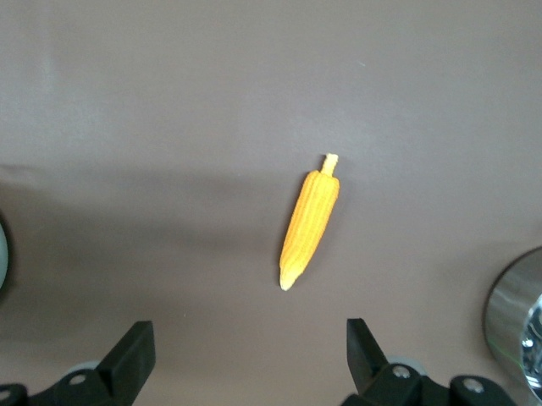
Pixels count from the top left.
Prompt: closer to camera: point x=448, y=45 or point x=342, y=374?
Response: point x=448, y=45

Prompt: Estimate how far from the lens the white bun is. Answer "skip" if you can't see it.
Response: skip

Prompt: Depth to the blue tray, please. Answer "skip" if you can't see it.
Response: skip

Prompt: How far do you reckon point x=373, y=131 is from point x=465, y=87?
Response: about 5.6 inches

